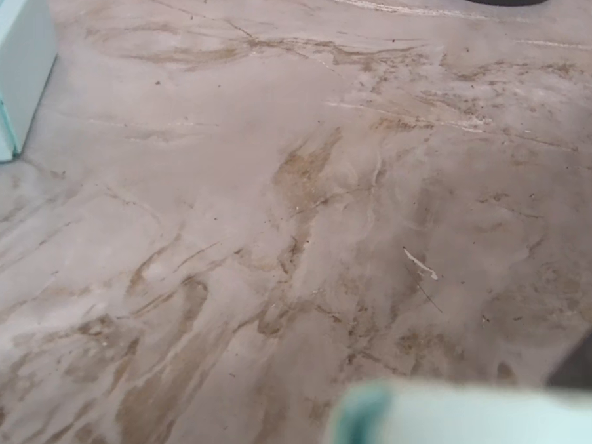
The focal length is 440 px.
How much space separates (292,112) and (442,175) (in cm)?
8.8

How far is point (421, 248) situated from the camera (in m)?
0.185

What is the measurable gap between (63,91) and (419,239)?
8.18 inches

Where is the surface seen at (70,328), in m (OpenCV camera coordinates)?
(-0.079, 0.036, 0.154)

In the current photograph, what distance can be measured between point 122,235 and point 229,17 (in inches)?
7.96

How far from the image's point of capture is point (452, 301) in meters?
0.166

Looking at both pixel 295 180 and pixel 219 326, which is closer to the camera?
pixel 219 326

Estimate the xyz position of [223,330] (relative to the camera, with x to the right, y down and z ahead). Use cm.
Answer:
(-2.6, 3.7, 15.5)

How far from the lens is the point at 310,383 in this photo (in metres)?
0.141

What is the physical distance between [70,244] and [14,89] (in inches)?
3.27

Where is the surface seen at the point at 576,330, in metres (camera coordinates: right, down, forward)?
(0.105, 0.038, 0.158)

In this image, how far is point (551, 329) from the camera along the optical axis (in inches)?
6.21

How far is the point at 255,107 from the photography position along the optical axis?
0.254 m

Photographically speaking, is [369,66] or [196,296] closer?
[196,296]

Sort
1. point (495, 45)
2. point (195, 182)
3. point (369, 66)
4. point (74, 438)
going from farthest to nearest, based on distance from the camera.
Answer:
point (495, 45), point (369, 66), point (195, 182), point (74, 438)

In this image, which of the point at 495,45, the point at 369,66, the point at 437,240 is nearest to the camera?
the point at 437,240

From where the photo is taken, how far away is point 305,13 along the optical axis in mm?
342

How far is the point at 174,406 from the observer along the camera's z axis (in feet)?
0.443

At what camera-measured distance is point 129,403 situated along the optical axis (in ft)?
0.445

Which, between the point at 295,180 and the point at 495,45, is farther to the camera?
the point at 495,45

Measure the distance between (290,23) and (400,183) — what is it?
16.9 centimetres

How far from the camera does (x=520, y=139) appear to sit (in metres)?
0.242

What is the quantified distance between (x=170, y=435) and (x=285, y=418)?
3.5 cm
